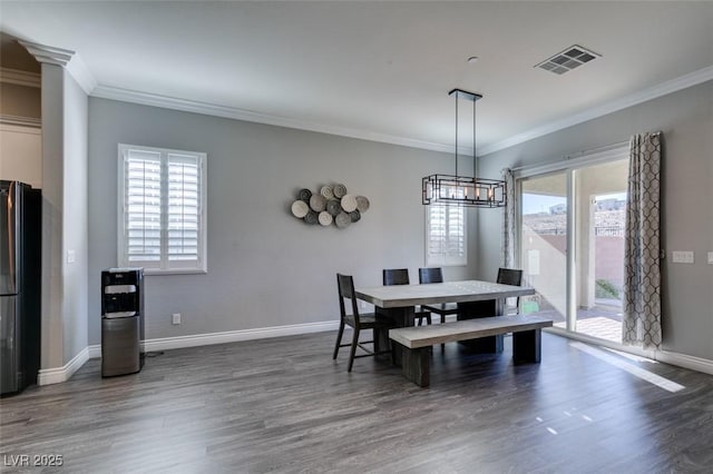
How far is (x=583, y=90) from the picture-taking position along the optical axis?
146 inches

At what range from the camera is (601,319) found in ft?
14.1

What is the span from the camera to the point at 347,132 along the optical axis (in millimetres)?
4980

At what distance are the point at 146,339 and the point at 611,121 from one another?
6126 millimetres

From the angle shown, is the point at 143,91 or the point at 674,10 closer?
the point at 674,10

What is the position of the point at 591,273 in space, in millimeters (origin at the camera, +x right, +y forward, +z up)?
(3096, 4418, -478)

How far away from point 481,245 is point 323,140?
10.9 feet

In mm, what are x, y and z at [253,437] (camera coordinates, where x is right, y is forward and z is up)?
(-678, 2203, -1324)

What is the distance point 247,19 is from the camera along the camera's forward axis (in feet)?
8.36

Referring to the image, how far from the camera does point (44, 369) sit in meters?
2.99

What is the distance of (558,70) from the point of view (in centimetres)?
327

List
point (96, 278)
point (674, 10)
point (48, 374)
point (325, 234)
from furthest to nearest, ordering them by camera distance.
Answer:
point (325, 234) → point (96, 278) → point (48, 374) → point (674, 10)

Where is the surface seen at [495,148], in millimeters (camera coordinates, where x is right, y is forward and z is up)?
(2370, 5719, 1513)

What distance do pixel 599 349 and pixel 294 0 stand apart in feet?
15.7

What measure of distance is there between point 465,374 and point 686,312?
2391mm

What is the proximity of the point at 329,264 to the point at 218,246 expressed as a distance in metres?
1.51

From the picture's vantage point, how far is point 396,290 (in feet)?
12.2

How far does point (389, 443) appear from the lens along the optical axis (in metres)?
2.13

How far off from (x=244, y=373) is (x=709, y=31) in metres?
4.93

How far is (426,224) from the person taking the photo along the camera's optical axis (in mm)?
5605

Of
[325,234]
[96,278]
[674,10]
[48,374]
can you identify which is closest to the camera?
[674,10]

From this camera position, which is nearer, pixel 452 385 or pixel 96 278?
pixel 452 385

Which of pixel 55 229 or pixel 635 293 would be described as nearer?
pixel 55 229
